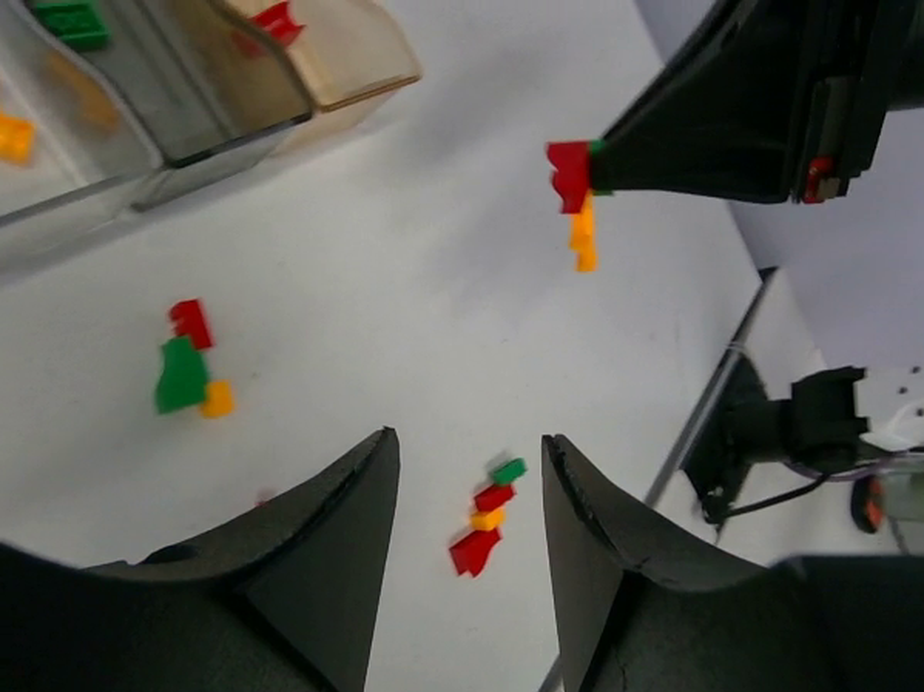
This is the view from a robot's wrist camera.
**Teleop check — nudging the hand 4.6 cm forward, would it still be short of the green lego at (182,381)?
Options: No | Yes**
Yes

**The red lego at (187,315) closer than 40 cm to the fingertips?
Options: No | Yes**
Yes

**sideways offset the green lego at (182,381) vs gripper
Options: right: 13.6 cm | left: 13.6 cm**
left: 13.6 cm

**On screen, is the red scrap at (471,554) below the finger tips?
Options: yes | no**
yes

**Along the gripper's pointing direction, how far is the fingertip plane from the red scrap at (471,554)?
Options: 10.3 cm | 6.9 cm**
6.9 cm

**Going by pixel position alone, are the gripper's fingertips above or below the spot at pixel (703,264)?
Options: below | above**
below

